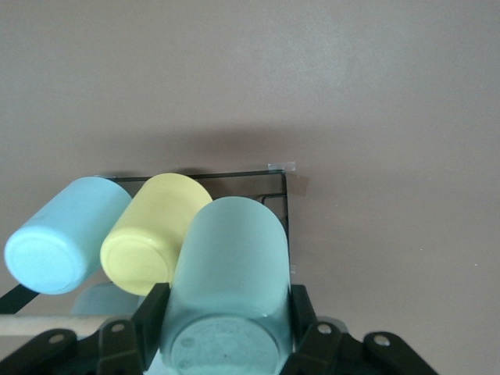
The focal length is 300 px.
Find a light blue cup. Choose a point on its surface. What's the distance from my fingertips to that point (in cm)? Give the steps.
Where the fingertips would meet: at (232, 298), depth ≈ 16.4 cm
Light blue cup: at (52, 251), depth ≈ 21.1 cm
Forward = object depth - fingertip depth = 21.1 - 16.4 = 4.7 cm
Right of the fingertips ≈ -12.9 cm
Down from the fingertips ≈ -1.5 cm
Straight-line distance = √(forward² + right² + down²) = √(4.7² + (-12.9)² + (-1.5)²) = 13.8 cm
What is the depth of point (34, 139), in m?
0.354
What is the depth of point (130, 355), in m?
0.093
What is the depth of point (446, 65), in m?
0.300
